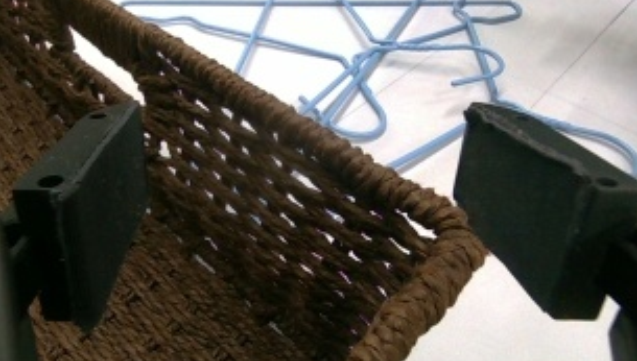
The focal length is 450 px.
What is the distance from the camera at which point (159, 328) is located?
203mm

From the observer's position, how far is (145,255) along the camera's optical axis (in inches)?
8.96

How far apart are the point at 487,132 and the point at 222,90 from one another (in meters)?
0.091

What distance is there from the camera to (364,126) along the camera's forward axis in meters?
0.324

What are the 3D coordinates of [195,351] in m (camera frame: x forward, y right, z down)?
(0.199, -0.055, 0.077)

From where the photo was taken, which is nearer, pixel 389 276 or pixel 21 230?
pixel 21 230

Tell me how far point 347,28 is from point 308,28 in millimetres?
37

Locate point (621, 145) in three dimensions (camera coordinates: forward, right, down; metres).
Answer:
(0.344, 0.215, -0.026)

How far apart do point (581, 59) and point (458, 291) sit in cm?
39.8

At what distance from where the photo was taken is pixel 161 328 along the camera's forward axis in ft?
0.668

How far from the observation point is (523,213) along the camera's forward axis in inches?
3.65

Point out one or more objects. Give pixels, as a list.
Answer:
- hangers [374,46]

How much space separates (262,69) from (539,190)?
0.965 ft

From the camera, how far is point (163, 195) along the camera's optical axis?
22.7 cm

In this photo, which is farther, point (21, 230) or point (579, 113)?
point (579, 113)

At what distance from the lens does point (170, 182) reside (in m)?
0.211

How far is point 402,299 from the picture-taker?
0.330 ft
